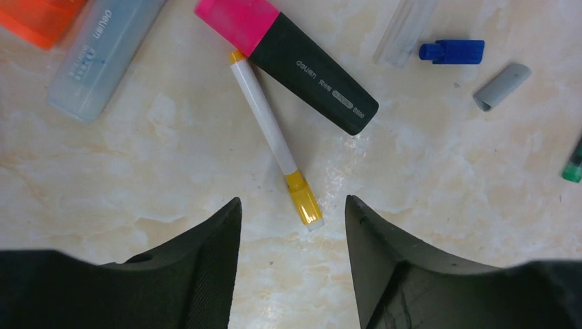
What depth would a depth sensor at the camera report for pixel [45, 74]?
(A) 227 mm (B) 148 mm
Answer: (B) 148 mm
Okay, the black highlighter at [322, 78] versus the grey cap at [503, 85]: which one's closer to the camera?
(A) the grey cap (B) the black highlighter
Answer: (B) the black highlighter
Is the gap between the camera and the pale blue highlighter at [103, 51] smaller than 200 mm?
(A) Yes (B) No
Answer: (A) Yes
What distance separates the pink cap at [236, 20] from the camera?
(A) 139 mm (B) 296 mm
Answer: (A) 139 mm
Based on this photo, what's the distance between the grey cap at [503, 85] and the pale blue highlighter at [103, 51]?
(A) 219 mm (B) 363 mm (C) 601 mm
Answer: (A) 219 mm
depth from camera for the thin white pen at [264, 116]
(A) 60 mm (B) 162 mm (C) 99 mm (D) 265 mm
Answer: (B) 162 mm
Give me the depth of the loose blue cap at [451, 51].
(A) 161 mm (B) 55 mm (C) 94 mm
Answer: (A) 161 mm
